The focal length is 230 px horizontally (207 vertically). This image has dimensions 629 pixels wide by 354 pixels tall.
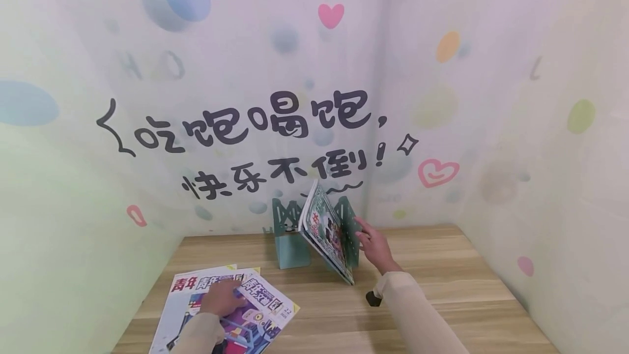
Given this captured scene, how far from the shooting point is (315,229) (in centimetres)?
58.9

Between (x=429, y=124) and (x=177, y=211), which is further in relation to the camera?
(x=177, y=211)

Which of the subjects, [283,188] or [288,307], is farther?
[283,188]

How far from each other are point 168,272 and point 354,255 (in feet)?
1.904

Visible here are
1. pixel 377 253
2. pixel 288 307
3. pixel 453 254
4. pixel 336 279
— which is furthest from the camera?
pixel 453 254

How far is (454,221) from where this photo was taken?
2.819 feet

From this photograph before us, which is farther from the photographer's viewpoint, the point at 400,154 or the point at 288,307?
the point at 400,154

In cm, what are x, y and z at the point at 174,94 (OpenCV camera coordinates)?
(-32.3, -20.7, 53.6)

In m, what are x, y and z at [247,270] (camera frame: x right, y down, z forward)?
(-0.209, 0.318, 0.720)

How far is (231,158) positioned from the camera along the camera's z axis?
65.1 cm

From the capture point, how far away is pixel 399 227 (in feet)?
2.928

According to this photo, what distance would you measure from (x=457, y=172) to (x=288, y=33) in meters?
0.646

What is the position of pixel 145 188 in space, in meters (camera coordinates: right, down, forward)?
(-0.473, 0.036, 0.652)

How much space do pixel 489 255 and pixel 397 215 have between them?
0.950 feet

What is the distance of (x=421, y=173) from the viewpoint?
751 mm

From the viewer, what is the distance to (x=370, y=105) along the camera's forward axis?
58.3 cm

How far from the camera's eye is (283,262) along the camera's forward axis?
732mm

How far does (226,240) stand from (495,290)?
2.759 ft

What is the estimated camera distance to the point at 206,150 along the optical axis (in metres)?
0.619

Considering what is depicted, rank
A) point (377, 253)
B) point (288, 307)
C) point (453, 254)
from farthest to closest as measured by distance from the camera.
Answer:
point (453, 254) → point (288, 307) → point (377, 253)

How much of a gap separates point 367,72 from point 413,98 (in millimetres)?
150

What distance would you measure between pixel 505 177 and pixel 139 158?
3.165 feet

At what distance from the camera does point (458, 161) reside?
72.0 centimetres
